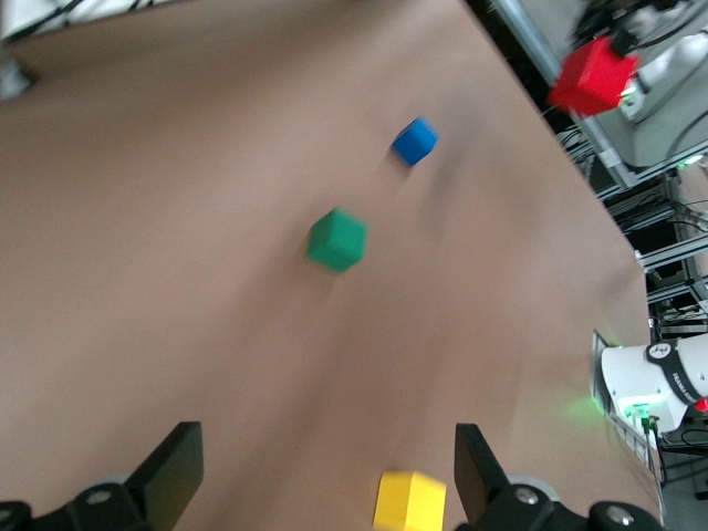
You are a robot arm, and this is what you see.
**How far is pixel [258, 467] from me, looking through this camera?
[A] 0.813 m
[B] 0.382 m**
B

**How far from the camera would you say pixel [351, 279] is?
[A] 0.548 m
[B] 0.305 m**
A

**Along the viewing direction, how far away is pixel [353, 173]?
[A] 0.195 m
[B] 0.630 m
[C] 0.350 m**
B

